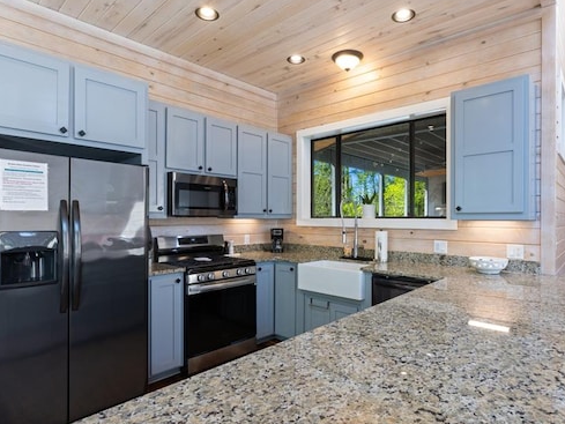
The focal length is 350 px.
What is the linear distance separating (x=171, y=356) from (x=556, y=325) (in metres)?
2.56

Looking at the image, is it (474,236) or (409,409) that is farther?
(474,236)

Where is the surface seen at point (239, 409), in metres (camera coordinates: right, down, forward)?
(-0.09, 0.41, 0.73)

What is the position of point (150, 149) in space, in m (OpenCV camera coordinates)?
(-1.09, -0.52, 3.07)

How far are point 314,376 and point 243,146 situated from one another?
122 inches

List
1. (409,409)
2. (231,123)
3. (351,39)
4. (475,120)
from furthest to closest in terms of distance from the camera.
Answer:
1. (231,123)
2. (351,39)
3. (475,120)
4. (409,409)

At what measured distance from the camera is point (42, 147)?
266cm

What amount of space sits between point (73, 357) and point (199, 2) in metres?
2.51

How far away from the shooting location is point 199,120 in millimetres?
3379

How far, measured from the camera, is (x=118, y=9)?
110 inches

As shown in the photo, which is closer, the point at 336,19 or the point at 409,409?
the point at 409,409

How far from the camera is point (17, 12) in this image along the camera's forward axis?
9.07ft

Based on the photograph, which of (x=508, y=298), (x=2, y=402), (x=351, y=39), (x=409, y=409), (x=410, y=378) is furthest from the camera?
(x=351, y=39)

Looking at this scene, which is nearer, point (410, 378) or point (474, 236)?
point (410, 378)

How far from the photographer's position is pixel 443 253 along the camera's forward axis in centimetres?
295

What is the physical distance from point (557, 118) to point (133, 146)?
308cm

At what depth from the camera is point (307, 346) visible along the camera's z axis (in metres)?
1.09

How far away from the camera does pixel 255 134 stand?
12.7ft

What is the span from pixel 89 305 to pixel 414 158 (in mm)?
2946

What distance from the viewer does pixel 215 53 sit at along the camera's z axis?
3433mm

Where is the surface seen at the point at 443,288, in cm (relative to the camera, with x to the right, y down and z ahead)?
(91, 43, 192)

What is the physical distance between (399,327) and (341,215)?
269cm

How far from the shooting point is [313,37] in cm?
306
